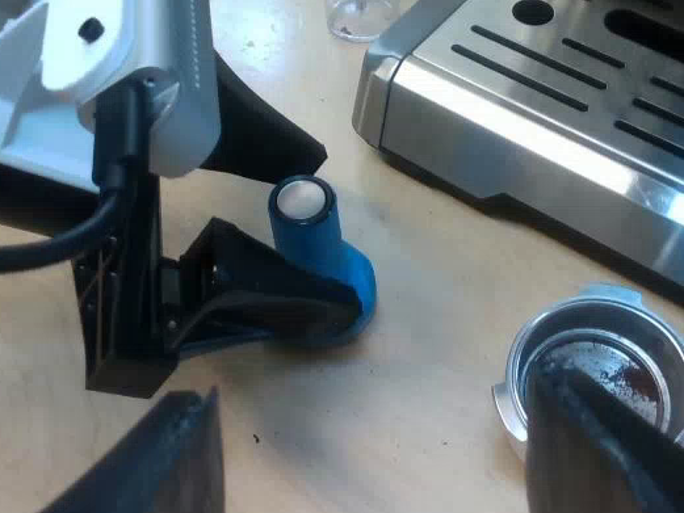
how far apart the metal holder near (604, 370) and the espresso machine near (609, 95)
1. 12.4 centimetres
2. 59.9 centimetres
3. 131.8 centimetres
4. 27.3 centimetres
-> 1
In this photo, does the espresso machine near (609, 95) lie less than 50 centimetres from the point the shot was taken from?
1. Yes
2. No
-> 1
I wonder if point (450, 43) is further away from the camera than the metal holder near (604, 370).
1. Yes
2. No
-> 1
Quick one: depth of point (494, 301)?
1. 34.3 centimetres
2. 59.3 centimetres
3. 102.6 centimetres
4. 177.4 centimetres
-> 1
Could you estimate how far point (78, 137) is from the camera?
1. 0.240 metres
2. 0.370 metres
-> 1
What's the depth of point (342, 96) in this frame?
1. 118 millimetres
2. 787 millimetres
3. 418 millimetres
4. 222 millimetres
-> 3
